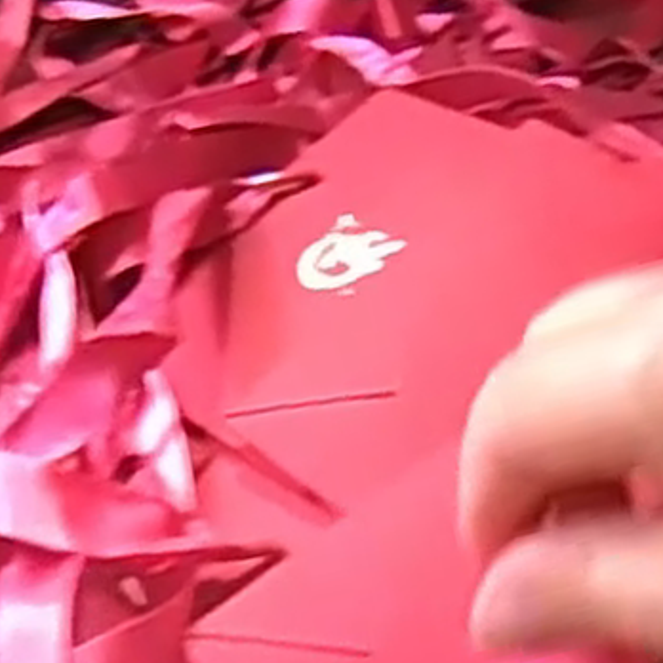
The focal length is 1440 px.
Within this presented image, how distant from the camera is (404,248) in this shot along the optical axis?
0.439 m

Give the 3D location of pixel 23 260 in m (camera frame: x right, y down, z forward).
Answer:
(-0.097, -0.023, 0.460)

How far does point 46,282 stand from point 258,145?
9.5 cm

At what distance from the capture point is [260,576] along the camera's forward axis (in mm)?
378

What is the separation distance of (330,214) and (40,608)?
0.161 m

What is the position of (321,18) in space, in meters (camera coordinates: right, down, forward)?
(-0.005, -0.138, 0.625)

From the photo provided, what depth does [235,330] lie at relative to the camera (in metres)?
0.445

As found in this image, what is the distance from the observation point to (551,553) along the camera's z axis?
253 millimetres

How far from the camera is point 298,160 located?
0.493 meters

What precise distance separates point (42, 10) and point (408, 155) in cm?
30.8

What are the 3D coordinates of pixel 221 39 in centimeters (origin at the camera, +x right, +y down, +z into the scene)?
(-5.1, -13.6, 66.2)

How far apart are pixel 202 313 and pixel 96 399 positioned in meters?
0.055

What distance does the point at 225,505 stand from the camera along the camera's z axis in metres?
0.407

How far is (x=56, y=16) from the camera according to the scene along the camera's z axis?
701 millimetres

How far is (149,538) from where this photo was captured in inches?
14.96

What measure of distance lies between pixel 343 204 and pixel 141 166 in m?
0.069

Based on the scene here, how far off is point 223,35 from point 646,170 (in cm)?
28.5

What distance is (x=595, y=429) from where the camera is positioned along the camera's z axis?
23.0cm
